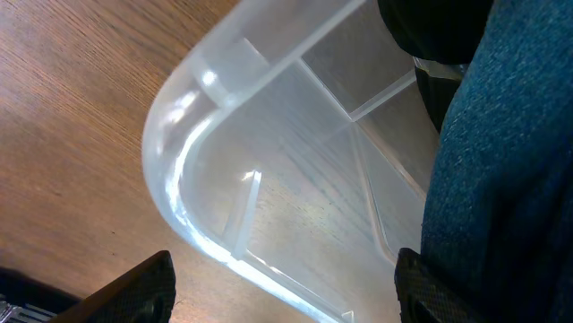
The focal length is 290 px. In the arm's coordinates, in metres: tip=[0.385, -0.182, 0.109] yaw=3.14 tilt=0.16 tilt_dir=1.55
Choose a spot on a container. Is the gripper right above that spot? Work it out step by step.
Container: pixel (291, 135)
Spot straight below the gripper: (286, 109)
Offset right in the picture ≈ 0.003 m
Offset up in the picture ≈ -0.020 m
Picture right, in the arm's axes = (cos(yaw), sin(yaw)) = (cos(3.14), sin(3.14)) = (-1.000, 0.002)
Picture up, in the arm's axes = (-sin(yaw), cos(yaw)) = (-0.002, -1.000)
Move = offset right · picture right + offset up · picture up = 0.003 · (-1.000, 0.002) + (-0.020) · (-0.002, -1.000) = (-0.003, 0.020) m
Target = tip + move = (0.385, -0.182) + (-0.003, 0.020) = (0.382, -0.162) m
Distance to move = √((-0.003)² + 0.020²) = 0.02022 m
Lined up (within 0.02 m)? 0.02022 ≥ 0.02, so no
